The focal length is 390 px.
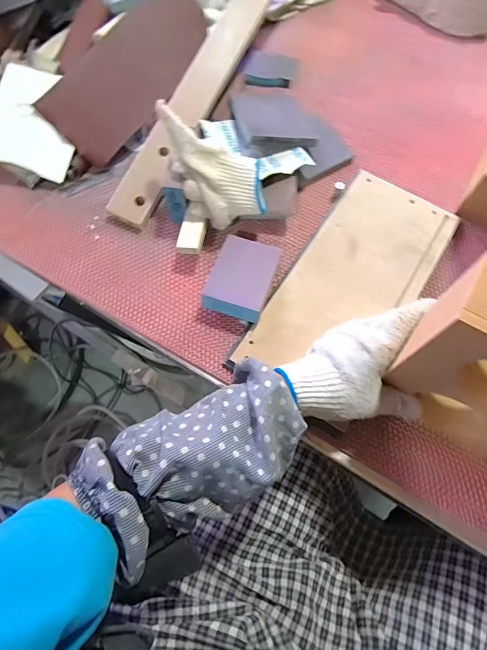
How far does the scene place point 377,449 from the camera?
40.7cm

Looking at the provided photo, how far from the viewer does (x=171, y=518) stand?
0.32 meters

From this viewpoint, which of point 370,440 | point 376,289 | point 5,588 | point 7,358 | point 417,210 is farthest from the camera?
point 7,358

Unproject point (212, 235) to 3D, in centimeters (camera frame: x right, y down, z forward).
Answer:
(-3.9, -11.4, 50.0)

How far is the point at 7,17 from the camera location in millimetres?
518

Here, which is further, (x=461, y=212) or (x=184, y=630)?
(x=461, y=212)

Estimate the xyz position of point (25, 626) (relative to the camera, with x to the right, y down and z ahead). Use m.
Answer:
(-0.113, 0.156, 0.202)

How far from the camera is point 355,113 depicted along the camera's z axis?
587 mm

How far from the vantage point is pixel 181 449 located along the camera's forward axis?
12.07 inches

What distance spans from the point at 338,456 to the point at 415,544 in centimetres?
20.1

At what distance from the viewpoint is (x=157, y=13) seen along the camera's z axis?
51.2 cm

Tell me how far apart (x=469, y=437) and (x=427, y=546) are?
6.85 inches

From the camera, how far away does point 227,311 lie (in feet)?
1.41

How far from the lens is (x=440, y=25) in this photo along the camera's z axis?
2.090 feet

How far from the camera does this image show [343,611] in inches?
16.62

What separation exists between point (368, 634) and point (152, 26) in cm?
76.8

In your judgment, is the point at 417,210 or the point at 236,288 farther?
the point at 417,210

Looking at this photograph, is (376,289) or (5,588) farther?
(376,289)

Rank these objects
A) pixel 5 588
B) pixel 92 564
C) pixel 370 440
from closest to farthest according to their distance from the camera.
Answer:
pixel 5 588 → pixel 92 564 → pixel 370 440

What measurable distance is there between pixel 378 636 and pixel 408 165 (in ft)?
1.91

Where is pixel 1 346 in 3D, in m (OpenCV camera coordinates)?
(-0.690, 0.061, 1.113)

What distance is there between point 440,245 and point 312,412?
0.28m

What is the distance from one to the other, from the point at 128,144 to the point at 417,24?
51.9cm
